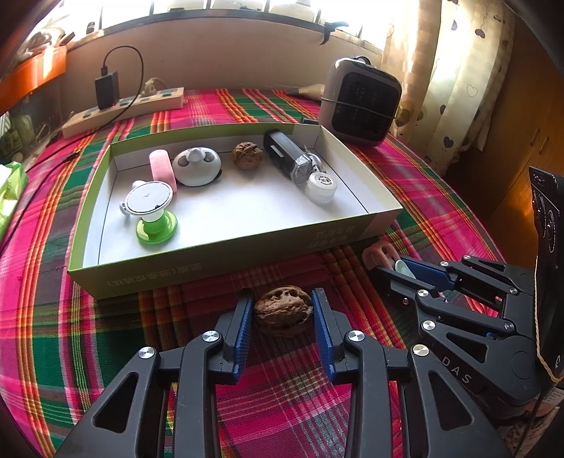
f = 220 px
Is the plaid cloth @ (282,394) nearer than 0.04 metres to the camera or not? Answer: No
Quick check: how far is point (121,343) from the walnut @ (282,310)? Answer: Best guess: 0.100 metres.
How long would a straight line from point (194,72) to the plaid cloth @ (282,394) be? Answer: About 0.592 metres, straight-line.
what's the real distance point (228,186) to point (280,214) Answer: 0.055 metres
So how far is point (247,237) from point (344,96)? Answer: Straight line: 0.259 metres.
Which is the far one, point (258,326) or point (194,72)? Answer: Point (194,72) is further.
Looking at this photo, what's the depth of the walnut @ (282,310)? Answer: The depth is 0.102 metres.
